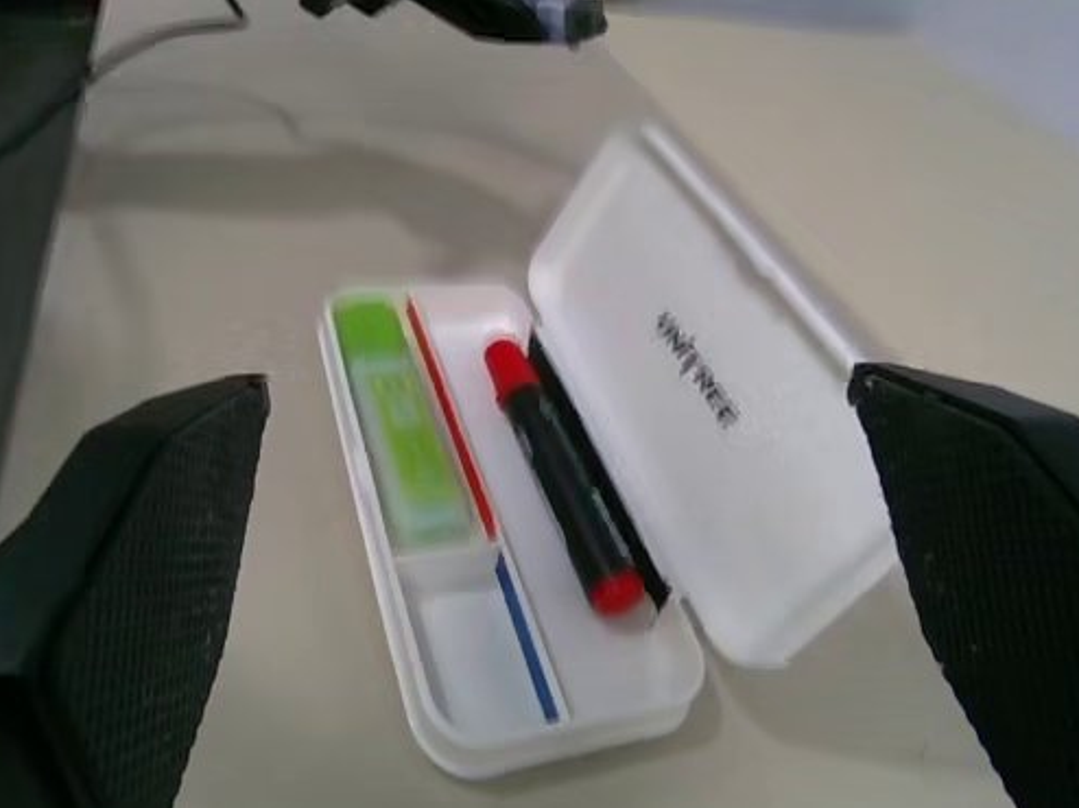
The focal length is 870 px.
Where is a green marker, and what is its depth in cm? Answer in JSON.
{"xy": [420, 488], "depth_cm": 28.0}
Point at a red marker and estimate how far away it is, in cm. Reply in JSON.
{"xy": [599, 553], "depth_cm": 26.3}
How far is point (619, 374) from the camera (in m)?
0.318
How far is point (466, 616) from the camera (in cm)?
25.2
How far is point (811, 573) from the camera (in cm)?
23.6
